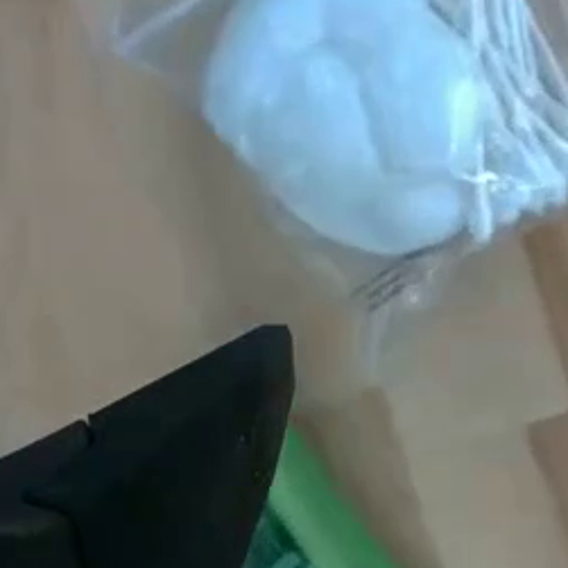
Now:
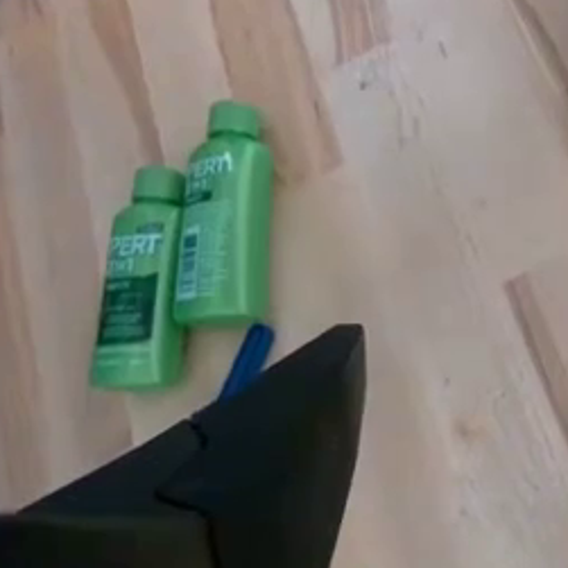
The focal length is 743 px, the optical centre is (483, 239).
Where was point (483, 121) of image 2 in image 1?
out of view
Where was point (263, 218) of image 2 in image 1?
out of view
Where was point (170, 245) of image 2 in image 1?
out of view
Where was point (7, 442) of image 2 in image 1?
out of view
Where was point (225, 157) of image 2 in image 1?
out of view
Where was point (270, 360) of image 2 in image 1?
out of view
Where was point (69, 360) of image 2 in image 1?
out of view
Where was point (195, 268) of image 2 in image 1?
out of view
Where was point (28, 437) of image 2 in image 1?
out of view
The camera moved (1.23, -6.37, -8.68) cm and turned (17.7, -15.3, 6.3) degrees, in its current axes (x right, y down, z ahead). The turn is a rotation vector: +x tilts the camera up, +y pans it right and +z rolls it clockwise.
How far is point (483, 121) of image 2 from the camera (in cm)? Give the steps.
In image 1: out of view, so can't triangulate
Depth by eye: about 31.2 cm
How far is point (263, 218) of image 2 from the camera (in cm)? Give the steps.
In image 1: out of view, so can't triangulate
Depth by eye: about 31.6 cm
